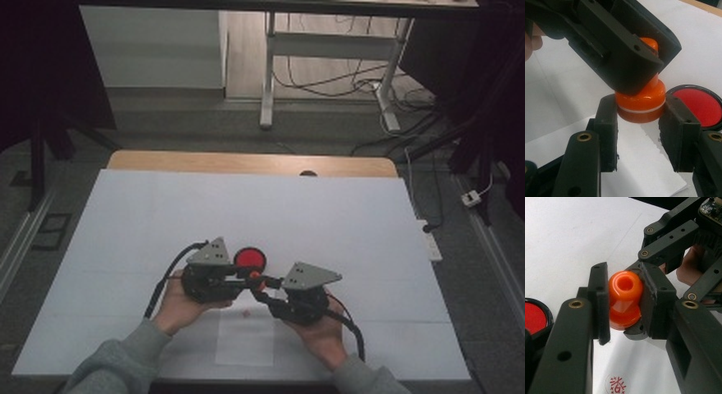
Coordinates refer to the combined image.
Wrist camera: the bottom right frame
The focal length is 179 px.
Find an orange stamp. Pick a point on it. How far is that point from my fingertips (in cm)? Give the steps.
Where the fingertips would meet: at (619, 287), depth: about 10.8 cm
Orange stamp: at (624, 299), depth: about 9.7 cm
Ahead = object depth - fingertip depth = 9.7 - 10.8 = -1.1 cm
Right of the fingertips: about 0.3 cm
Down from the fingertips: about 0.7 cm
Straight-line distance = sqrt(ahead^2 + right^2 + down^2) = sqrt((-1.1)^2 + 0.3^2 + 0.7^2) = 1.3 cm
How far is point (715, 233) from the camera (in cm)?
12.5
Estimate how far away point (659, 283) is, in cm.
8.6
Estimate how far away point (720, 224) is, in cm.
11.7
